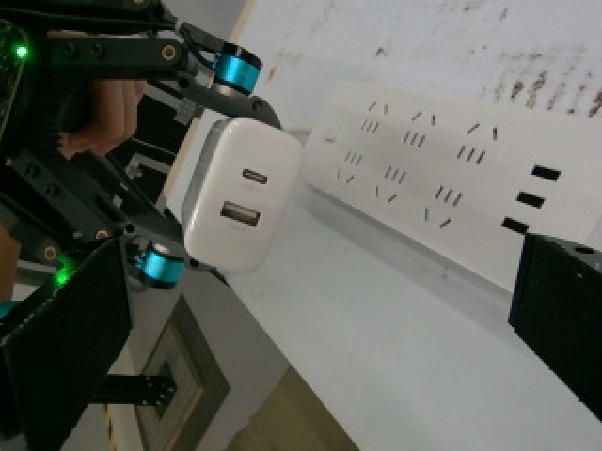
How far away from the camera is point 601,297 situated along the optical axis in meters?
0.08

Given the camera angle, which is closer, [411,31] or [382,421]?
[382,421]

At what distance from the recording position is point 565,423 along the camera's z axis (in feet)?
0.61

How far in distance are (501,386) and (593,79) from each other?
16.6cm

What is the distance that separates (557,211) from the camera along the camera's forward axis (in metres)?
0.19

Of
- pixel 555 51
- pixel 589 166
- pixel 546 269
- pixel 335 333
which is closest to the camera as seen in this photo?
pixel 546 269

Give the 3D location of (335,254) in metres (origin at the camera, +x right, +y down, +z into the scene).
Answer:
(0.026, 0.023, 0.319)

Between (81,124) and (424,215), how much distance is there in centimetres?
18.7

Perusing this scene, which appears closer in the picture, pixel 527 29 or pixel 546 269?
pixel 546 269

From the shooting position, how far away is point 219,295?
174.7cm

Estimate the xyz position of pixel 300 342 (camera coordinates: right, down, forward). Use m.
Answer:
(-0.001, 0.092, 0.319)

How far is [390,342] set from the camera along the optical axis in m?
0.26

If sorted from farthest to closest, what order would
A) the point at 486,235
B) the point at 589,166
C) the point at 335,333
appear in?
the point at 335,333
the point at 486,235
the point at 589,166

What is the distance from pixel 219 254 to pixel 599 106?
0.687ft

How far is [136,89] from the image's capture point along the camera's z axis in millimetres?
205

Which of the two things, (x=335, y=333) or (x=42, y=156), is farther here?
(x=335, y=333)

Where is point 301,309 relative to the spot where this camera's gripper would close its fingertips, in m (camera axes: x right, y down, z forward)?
(-0.001, 0.059, 0.217)

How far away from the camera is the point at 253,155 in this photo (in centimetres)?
12.7

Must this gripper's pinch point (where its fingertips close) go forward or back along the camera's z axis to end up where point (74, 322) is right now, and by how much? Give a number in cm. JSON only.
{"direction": "back", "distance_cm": 4.4}

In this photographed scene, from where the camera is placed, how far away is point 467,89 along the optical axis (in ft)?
0.91

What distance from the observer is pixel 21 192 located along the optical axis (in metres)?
0.15

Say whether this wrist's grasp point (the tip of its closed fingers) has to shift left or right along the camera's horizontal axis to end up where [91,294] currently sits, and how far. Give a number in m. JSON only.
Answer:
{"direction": "left", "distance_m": 0.041}

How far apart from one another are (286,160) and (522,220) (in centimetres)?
13.0

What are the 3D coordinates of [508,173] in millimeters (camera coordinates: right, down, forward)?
(103, -26, 210)

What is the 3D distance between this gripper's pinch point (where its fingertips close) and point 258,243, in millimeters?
26

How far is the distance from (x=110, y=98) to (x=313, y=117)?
0.23 meters

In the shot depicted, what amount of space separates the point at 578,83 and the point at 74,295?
0.26m
